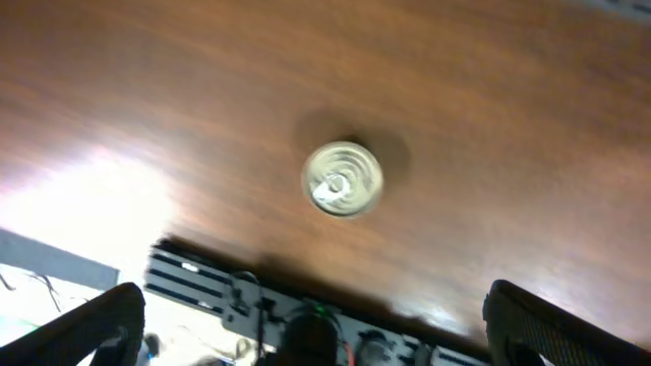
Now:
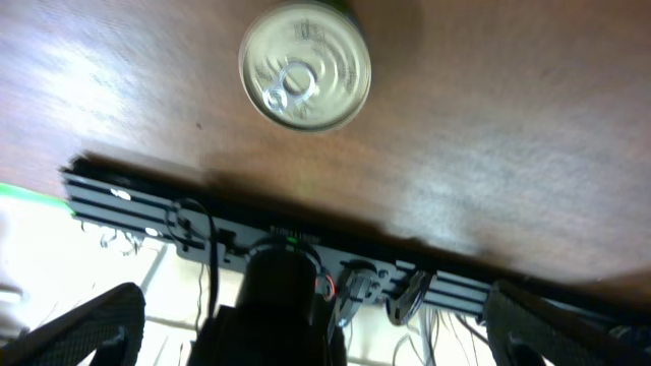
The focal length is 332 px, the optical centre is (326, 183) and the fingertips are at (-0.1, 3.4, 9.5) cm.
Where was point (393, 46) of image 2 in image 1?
[393, 168]
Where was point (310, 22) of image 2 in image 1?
[346, 151]
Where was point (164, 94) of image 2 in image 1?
[243, 194]
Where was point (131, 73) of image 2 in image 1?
[223, 180]
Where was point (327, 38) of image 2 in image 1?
[356, 160]
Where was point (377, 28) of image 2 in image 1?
[383, 158]
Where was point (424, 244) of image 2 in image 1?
[425, 322]
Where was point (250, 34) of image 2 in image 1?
[311, 156]
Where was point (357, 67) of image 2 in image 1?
[374, 177]
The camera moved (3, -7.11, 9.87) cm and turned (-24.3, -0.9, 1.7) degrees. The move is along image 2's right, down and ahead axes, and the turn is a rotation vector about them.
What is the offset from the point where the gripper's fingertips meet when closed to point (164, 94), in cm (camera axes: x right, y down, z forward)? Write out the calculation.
In image 1: (243, 194)
Lens distortion: small
With the camera's turn undone = (243, 194) rotated by (24.3, 0.9, -1.7) degrees = (240, 49)
Shift in x = 240 − 164 = 76 px
Pixels from centre = 240 − 326 = -86 px
Depth = (focal length × move right − pixels from centre × move ahead) / shift = (332 × 3 − (-86) × 9.87) / 76 = (996 − (-848.82)) / 76 = 1844.82 / 76 = 24.3 cm
Right of the camera = (x − centre x) × depth / focal length = (164 − 326) × 24.3 / 332 = -11.9 cm
Down from the camera = (y − centre y) × depth / focal length = (94 − 183) × 24.3 / 332 = -6.5 cm
Offset = (right, down, depth) − fingertips = (-11.9, -6.5, 24.3) − (-0.1, 3.4, 9.5) = (-11.8, -9.9, 14.8) cm
Between the fingers? no
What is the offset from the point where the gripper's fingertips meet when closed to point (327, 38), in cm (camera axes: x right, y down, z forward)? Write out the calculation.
In image 1: (356, 160)
Lens distortion: small
With the camera's turn undone = (356, 160) rotated by (24.3, 0.9, -1.7) degrees = (363, 3)
Shift in x = 363 − 327 = 36 px
Pixels from centre = 363 − 326 = 37 px
Depth = (focal length × move right − pixels from centre × move ahead) / shift = (332 × 3 − 37 × 9.87) / 36 = (996 − 365.19) / 36 = 630.81 / 36 = 17.5 cm
Right of the camera = (x − centre x) × depth / focal length = (327 − 326) × 17.5 / 332 = 0.1 cm
Down from the camera = (y − centre y) × depth / focal length = (38 − 183) × 17.5 / 332 = -7.6 cm
Offset = (right, down, depth) − fingertips = (0.1, -7.6, 17.5) − (-0.1, 3.4, 9.5) = (0.2, -11.0, 8.0) cm
Between the fingers? no
